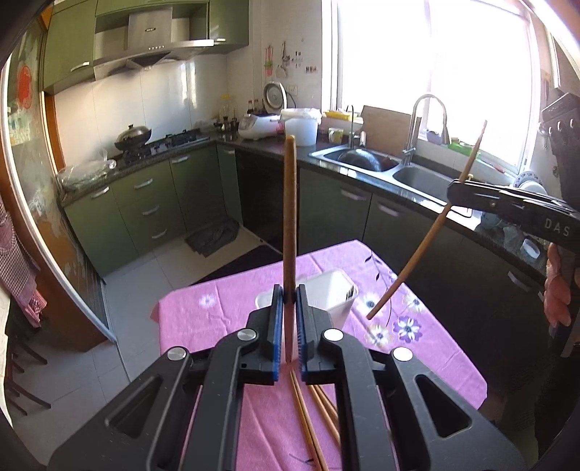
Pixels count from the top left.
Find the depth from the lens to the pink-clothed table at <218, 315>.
45.1 cm
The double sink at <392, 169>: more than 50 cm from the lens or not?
Yep
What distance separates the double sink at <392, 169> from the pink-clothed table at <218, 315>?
96.3 cm
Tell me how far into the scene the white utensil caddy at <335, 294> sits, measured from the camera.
31.5 cm
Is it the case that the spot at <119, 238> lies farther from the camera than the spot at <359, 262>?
Yep
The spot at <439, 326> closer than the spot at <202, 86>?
Yep
